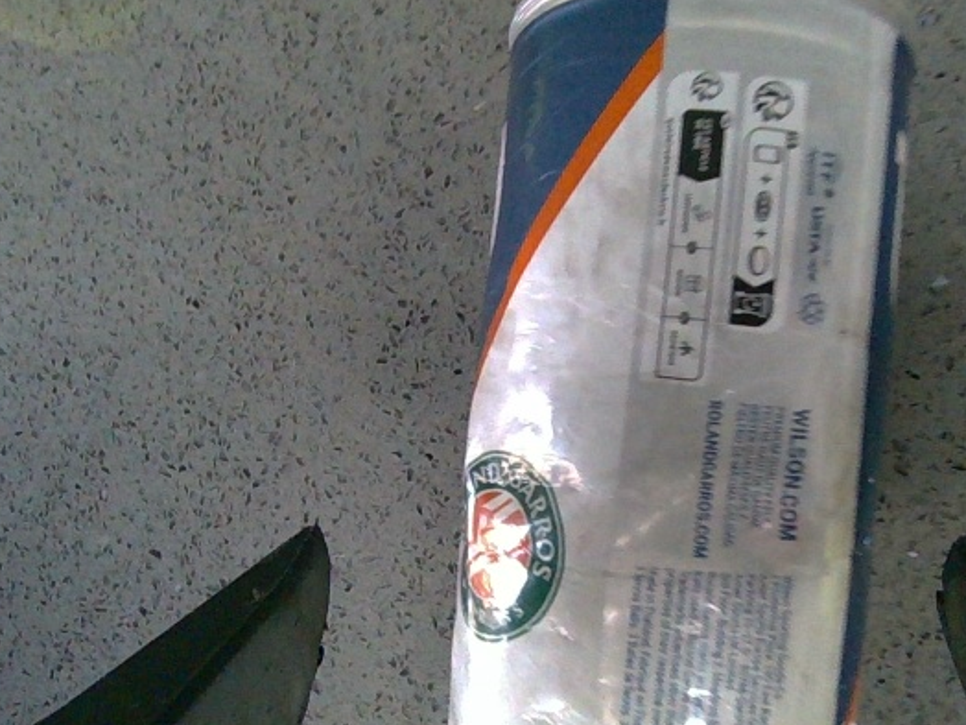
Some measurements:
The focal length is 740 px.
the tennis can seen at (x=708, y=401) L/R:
right
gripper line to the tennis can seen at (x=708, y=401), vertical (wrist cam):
up: 2.2 cm
